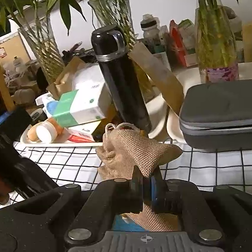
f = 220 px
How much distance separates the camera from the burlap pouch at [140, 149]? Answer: Estimated at 14.1 cm.
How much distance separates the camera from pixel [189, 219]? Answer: Estimated at 6.2 cm.
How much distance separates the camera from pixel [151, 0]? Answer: Estimated at 88.6 cm.
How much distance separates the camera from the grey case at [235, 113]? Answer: Estimated at 33.1 cm.
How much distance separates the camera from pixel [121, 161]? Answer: Estimated at 14.9 cm.
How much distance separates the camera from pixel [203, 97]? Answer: Estimated at 40.2 cm.
